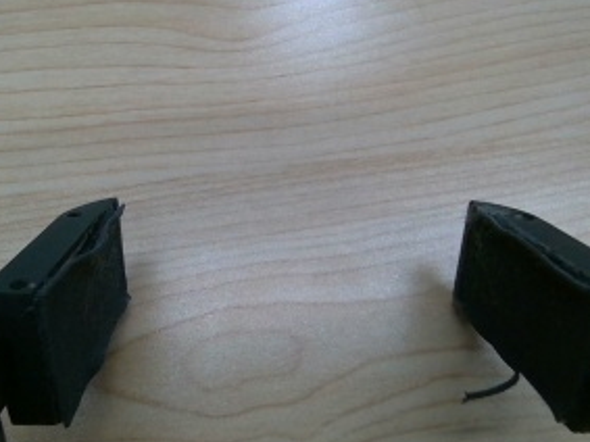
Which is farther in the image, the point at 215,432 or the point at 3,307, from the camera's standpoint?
the point at 215,432

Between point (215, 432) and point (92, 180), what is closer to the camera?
point (215, 432)

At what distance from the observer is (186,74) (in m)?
0.13

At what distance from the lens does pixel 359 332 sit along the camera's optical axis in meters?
0.10

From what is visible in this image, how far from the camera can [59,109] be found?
0.12 m

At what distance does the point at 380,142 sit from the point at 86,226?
0.08m

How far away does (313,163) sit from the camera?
0.12 m

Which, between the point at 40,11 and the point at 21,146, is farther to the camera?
the point at 40,11

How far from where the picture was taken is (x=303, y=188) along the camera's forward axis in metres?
0.12

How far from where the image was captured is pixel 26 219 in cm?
10.6

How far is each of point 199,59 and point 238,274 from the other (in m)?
0.07

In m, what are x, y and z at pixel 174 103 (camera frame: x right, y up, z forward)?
(-0.035, 0.034, 0.126)

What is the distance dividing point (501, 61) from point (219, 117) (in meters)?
0.09

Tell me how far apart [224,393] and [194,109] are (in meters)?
0.08

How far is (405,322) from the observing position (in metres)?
0.10

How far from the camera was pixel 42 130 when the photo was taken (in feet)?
0.39

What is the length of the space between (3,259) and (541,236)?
11.3 centimetres

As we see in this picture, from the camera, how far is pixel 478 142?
0.424ft

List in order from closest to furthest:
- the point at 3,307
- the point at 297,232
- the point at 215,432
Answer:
the point at 3,307 → the point at 215,432 → the point at 297,232

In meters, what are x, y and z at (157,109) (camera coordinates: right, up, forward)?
(-0.039, 0.032, 0.125)

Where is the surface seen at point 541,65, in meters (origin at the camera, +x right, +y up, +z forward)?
(0.074, 0.047, 0.145)

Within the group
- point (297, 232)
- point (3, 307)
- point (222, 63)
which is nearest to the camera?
point (3, 307)

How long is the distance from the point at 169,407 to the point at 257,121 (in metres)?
0.08
